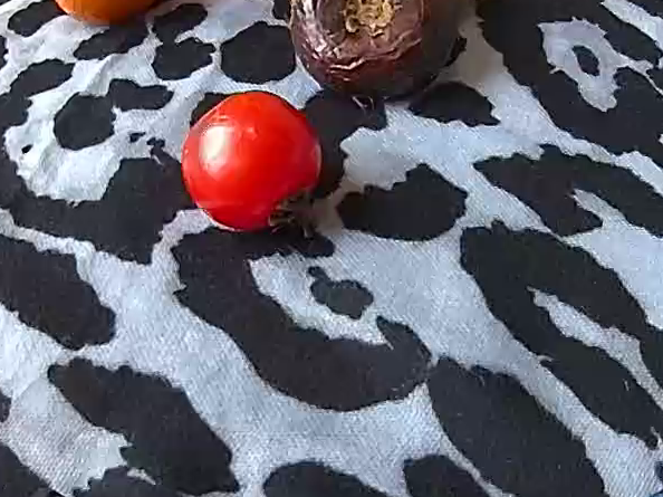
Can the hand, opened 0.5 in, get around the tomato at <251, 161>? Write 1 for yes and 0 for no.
0
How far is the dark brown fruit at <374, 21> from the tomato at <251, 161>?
around 2.1 in
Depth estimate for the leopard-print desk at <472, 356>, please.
around 4.9 in
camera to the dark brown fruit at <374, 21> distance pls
around 6.1 in
